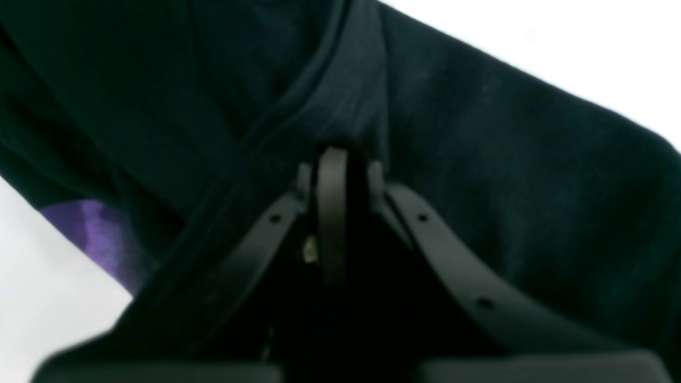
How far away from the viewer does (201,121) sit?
0.415 feet

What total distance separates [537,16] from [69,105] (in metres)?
0.192

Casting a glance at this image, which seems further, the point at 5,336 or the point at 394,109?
the point at 5,336

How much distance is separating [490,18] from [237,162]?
0.385 ft

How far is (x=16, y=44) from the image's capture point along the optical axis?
129 mm

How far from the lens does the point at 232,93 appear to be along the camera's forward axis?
0.124m

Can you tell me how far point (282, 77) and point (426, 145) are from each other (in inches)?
2.39

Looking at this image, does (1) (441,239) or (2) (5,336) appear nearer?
(1) (441,239)

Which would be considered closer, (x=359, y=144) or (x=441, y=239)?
(x=441, y=239)

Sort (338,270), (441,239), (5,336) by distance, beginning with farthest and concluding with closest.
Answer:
(5,336) > (338,270) > (441,239)

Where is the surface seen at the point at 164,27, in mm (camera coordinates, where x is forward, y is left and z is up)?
(124, 68, 64)

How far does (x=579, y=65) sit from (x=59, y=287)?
266mm

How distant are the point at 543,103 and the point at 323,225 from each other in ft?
0.308

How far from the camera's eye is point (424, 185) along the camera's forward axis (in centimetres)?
12.6

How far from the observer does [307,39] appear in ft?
0.389

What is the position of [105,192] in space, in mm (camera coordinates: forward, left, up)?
(134, 97, 0)

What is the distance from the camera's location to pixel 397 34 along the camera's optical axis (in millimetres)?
120

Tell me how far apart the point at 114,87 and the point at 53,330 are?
0.137 m

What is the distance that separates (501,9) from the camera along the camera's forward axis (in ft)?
0.418

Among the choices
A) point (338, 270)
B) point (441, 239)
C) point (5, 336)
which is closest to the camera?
point (441, 239)

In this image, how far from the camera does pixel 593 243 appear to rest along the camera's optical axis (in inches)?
4.73

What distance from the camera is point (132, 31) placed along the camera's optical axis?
0.125m

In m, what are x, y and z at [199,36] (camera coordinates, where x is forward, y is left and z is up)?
(0.123, 0.054, 0.059)
